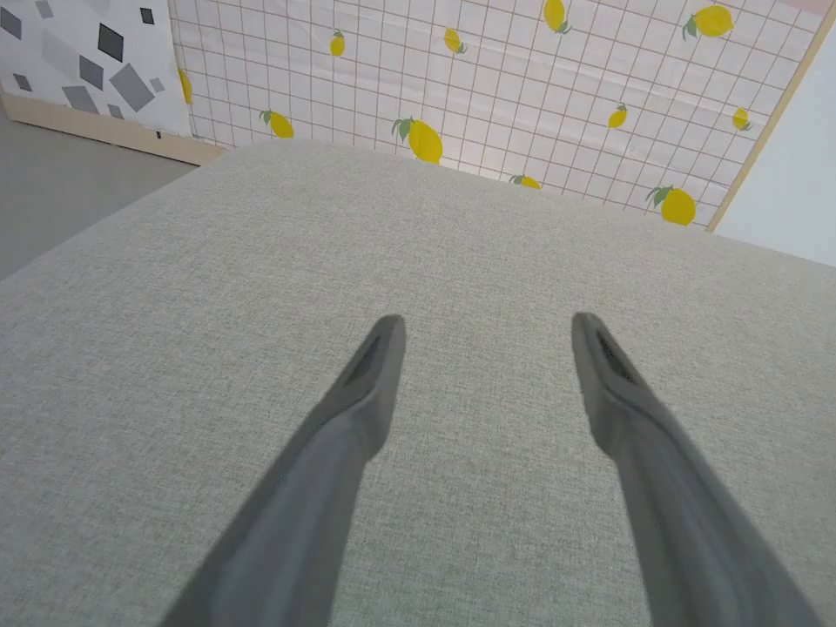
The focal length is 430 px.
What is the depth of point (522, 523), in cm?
17.8
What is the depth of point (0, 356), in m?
0.193
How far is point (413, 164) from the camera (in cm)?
45.2
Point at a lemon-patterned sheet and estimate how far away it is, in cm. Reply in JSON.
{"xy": [598, 101], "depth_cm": 83.8}
